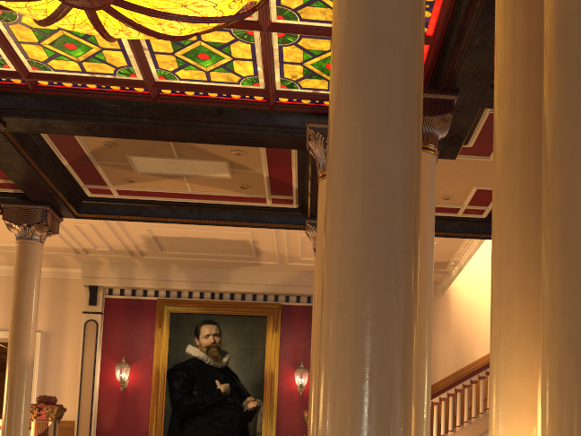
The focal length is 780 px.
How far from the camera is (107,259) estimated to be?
53.6 ft

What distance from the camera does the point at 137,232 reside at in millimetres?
14526

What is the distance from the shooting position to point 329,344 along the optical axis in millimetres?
2692

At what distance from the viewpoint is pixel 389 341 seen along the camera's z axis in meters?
2.63

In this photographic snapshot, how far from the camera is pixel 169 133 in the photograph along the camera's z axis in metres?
9.46

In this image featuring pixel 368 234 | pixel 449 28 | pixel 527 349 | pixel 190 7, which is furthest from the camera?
pixel 449 28

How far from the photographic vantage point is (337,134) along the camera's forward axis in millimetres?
2932

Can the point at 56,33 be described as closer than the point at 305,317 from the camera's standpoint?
Yes

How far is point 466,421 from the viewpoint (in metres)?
12.3

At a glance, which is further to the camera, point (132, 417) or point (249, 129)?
point (132, 417)

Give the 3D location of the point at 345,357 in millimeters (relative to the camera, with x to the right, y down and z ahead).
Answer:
(184, 464, 2627)

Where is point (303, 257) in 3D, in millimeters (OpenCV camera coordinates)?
(237, 768, 15471)

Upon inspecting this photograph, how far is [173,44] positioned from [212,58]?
1.33ft

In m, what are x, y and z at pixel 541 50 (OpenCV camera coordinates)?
(1.19, -0.80, 3.89)

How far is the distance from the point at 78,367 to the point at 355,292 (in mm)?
14858

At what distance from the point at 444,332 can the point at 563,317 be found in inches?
563

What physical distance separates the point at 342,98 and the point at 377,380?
1.04m

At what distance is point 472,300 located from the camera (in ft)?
55.3

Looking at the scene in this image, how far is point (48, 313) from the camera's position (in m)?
16.9

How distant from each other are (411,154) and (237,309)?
13942 mm

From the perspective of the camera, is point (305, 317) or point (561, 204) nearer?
point (561, 204)

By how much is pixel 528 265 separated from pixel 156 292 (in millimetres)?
13858

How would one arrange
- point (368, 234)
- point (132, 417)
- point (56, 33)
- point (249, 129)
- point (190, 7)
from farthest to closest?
point (132, 417), point (249, 129), point (56, 33), point (190, 7), point (368, 234)
